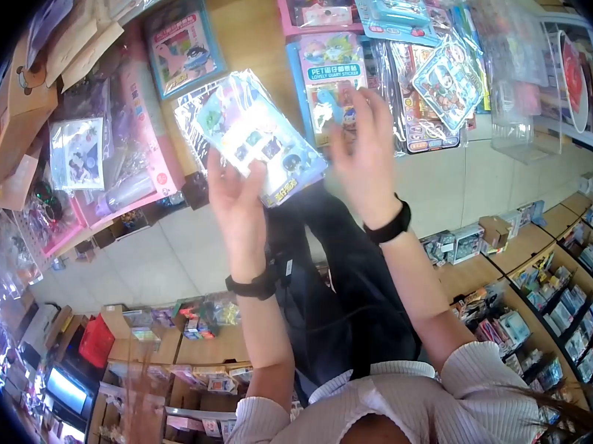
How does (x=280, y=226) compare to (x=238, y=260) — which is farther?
(x=280, y=226)

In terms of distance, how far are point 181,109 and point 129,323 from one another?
70.40 inches

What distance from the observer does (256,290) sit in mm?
279

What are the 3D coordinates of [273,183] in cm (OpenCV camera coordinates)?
(-2.6, -4.4, 25.9)

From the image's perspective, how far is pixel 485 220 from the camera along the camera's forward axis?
1.267m

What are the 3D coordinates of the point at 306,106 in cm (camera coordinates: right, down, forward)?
(1.0, -14.1, 25.4)

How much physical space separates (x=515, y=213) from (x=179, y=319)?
269.7 cm

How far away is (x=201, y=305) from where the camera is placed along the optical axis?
126.2 centimetres

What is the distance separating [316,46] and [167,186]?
0.848ft

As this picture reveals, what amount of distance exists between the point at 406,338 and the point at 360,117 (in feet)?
1.271

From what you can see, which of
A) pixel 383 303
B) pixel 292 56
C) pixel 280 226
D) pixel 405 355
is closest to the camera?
pixel 292 56

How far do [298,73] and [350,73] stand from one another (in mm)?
64

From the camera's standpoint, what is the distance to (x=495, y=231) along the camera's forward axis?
1.211m

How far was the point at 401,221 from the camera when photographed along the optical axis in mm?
240

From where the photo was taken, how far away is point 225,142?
0.779 ft

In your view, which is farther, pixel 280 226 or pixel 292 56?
pixel 280 226

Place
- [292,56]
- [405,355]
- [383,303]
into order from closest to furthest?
[292,56]
[405,355]
[383,303]

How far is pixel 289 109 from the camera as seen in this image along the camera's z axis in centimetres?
29.0

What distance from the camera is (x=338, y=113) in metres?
0.255

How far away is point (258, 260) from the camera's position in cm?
27.6

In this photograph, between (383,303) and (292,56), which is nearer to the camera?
(292,56)

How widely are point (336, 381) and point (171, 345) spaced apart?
1.488 m

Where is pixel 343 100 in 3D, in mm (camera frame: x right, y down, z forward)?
(56, -151, 250)
